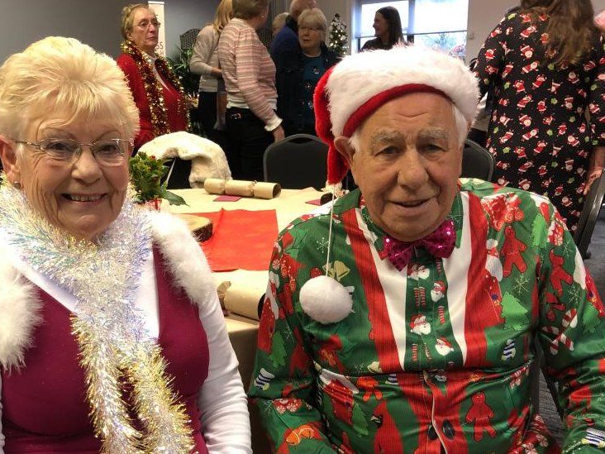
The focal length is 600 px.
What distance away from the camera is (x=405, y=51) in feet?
4.00

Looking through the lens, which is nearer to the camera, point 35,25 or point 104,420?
point 104,420

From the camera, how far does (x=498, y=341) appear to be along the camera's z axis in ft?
4.02

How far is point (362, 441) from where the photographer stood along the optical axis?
125cm

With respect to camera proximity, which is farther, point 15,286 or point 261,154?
point 261,154

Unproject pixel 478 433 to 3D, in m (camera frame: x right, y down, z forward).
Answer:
(0.36, 0.42, 1.22)

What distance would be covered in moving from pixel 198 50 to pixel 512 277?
4183mm

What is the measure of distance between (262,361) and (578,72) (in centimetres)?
215

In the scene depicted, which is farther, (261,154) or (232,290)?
(261,154)

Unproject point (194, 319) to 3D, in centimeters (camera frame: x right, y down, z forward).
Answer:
(-22, 19, 121)

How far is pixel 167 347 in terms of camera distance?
1.14 m

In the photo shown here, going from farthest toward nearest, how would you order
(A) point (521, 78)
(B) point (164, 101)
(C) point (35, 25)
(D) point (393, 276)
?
1. (C) point (35, 25)
2. (B) point (164, 101)
3. (A) point (521, 78)
4. (D) point (393, 276)

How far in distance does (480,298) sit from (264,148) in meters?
3.04

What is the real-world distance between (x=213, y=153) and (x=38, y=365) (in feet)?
6.87

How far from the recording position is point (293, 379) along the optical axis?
1.31m

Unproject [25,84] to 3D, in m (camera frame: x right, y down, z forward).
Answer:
(-0.49, -0.25, 1.03)

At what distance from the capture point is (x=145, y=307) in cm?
118

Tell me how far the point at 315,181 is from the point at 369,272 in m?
2.24

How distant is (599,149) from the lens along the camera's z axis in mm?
2828

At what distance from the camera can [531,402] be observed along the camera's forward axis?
4.45 ft

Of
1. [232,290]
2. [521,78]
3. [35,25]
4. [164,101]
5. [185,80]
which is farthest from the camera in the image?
[185,80]

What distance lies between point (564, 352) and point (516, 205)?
1.07ft

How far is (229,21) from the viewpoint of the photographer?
4.03 meters
